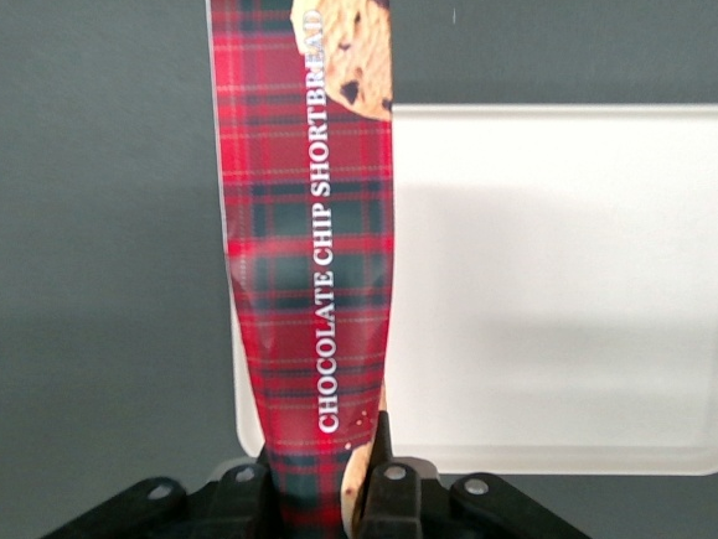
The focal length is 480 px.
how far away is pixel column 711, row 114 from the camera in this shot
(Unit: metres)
About 0.334 metres.
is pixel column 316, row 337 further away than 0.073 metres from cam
yes
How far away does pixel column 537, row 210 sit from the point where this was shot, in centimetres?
Its depth is about 34.7 centimetres.
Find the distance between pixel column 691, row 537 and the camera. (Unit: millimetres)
Maybe 383 millimetres.
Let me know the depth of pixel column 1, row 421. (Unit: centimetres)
I'd say 38.5 centimetres.
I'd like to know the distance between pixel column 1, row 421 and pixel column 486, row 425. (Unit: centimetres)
Roughly 38.7 centimetres in a straight line.
